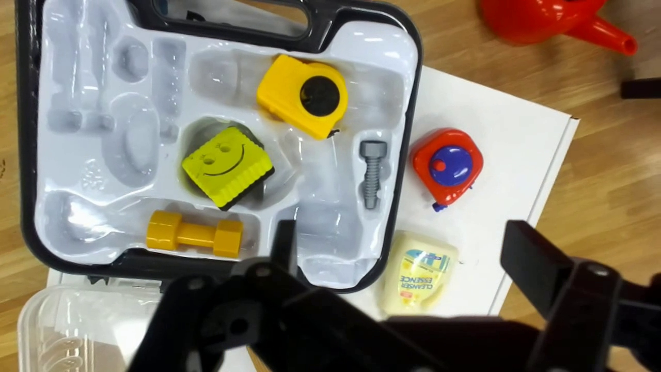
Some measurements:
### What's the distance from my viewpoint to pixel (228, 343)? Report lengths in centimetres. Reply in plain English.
It's about 11.4 cm away.

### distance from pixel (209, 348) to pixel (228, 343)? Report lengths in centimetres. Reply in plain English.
Approximately 0.7 cm.

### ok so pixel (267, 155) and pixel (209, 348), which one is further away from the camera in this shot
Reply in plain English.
It would be pixel (267, 155).

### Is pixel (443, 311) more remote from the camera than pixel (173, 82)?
yes

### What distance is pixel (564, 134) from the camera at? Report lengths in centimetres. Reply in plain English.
Pixel (564, 134) sits about 35.4 cm away.

